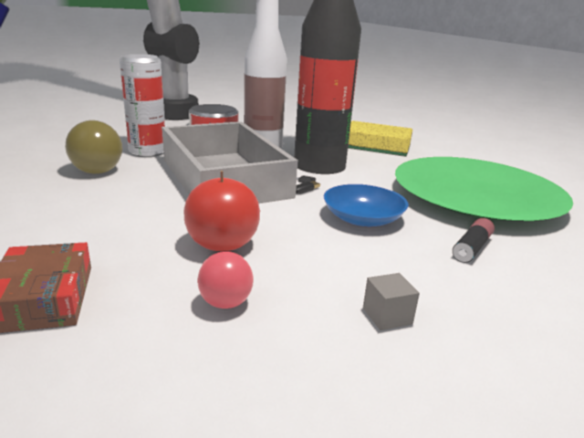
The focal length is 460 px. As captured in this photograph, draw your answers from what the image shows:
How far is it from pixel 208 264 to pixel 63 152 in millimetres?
430

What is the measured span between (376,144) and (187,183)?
32.8 centimetres

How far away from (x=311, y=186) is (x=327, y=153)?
0.238 ft

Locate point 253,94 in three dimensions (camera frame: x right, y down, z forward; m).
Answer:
(-0.055, -0.175, 0.654)

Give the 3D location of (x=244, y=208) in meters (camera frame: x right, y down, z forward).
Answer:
(-0.042, -0.009, 0.408)

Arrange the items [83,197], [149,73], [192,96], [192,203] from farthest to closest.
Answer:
[192,96], [149,73], [83,197], [192,203]

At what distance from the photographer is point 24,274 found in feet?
1.111

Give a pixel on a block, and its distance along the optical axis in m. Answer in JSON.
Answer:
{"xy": [391, 300], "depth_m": 0.335}

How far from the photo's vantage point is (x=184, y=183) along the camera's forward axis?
0.562 meters

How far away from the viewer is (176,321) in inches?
13.45

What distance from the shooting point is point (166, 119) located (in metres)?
0.848

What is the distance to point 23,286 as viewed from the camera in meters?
0.325

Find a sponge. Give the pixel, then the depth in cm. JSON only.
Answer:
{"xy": [380, 138], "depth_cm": 73.1}

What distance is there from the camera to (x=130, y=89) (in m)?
0.617

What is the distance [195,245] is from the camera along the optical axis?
44.3 cm

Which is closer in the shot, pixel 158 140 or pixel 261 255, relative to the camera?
pixel 261 255

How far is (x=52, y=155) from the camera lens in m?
0.647

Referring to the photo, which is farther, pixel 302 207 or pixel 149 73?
pixel 149 73

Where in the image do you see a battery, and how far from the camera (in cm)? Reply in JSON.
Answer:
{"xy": [473, 240], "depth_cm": 44.1}

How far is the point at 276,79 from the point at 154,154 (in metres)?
0.201

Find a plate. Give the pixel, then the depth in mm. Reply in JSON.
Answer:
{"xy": [484, 188], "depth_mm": 614}
